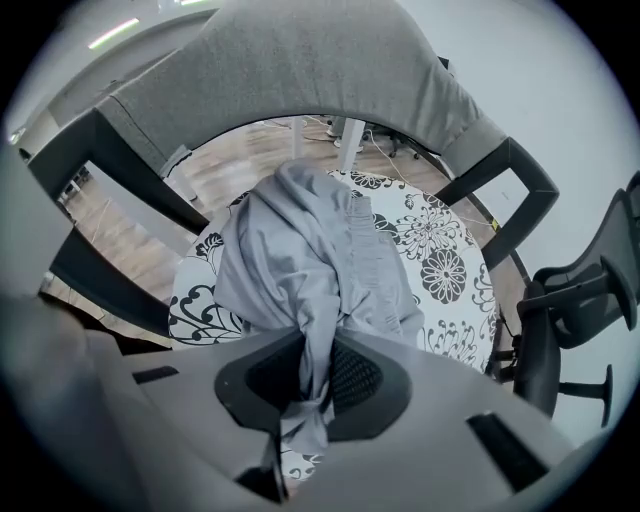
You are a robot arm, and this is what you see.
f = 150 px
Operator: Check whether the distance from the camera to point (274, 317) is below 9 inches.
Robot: Yes
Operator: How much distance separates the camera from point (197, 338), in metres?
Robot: 0.096 metres
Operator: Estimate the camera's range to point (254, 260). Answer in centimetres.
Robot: 12.0 centimetres
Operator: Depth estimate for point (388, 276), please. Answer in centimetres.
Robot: 14.9 centimetres
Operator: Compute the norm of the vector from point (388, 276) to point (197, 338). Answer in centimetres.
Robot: 18.9 centimetres
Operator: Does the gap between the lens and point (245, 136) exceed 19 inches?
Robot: Yes
